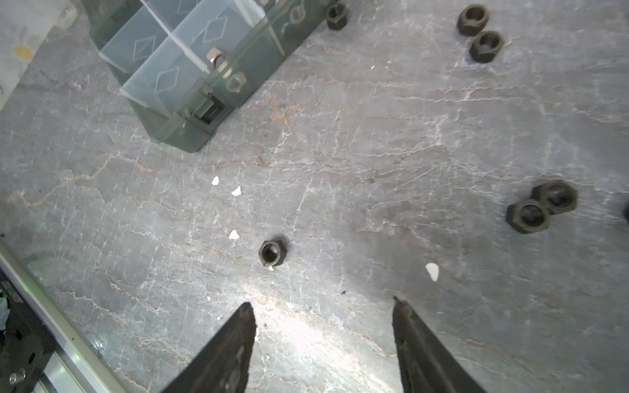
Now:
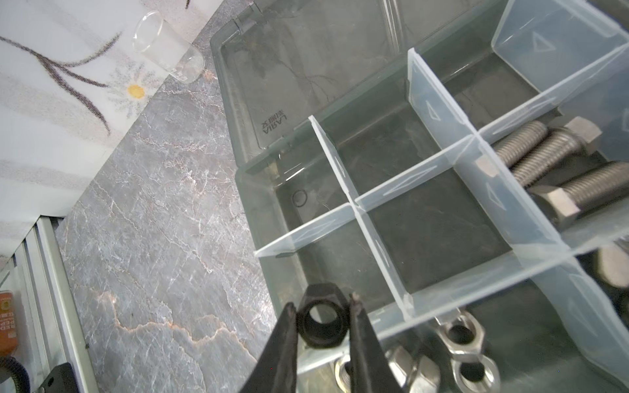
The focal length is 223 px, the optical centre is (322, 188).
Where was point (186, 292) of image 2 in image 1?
[81, 153]
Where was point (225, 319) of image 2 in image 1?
[111, 151]
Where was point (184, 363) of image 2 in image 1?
[85, 193]
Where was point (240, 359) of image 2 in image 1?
[124, 166]
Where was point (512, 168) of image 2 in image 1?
out of view
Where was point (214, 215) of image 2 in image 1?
[97, 98]
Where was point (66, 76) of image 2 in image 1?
out of view
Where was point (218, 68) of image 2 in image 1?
[90, 11]
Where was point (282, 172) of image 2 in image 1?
hidden
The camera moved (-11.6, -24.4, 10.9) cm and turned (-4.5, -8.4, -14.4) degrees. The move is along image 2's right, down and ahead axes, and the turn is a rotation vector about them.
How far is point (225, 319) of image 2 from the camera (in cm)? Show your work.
Match in image 1: (111, 151)
Lens distortion: small, but non-square pixels can throw off triangulation
Depth ≈ 20.7 cm
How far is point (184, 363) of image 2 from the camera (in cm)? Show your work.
Match in image 1: (85, 193)
Lens distortion: small, but non-square pixels can throw off triangulation
Depth ≈ 21.2 cm
